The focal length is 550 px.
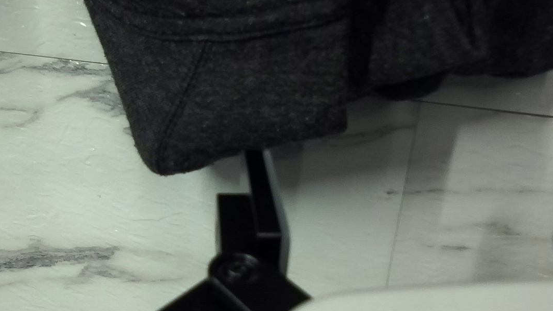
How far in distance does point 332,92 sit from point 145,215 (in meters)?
0.180

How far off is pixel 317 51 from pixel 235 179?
13.2 cm

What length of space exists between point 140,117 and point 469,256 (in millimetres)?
177

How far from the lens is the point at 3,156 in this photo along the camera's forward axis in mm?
355

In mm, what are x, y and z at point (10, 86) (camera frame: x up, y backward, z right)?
(46, -340, -175)

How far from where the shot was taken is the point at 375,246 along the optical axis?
303mm

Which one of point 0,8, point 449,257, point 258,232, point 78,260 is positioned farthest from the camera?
point 78,260

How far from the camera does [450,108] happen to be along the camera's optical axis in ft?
0.904

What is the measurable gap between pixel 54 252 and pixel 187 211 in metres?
0.113

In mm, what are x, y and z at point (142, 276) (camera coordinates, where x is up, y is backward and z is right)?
(-80, -350, -88)

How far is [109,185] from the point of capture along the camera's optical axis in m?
0.338

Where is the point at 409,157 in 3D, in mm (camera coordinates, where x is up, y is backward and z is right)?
(-1, -286, 65)

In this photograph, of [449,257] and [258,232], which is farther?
[449,257]

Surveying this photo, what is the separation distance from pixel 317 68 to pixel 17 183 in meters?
0.254

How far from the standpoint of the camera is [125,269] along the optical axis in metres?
0.352

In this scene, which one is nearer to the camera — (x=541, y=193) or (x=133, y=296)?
(x=541, y=193)

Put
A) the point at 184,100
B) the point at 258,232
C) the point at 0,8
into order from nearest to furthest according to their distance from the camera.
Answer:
1. the point at 258,232
2. the point at 184,100
3. the point at 0,8

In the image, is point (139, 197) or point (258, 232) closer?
point (258, 232)

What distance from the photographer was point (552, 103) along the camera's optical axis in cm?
26.4

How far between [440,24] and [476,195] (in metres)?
0.118

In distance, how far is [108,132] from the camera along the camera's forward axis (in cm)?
32.9

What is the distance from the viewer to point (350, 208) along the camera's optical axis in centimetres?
30.1

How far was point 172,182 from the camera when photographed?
326 mm
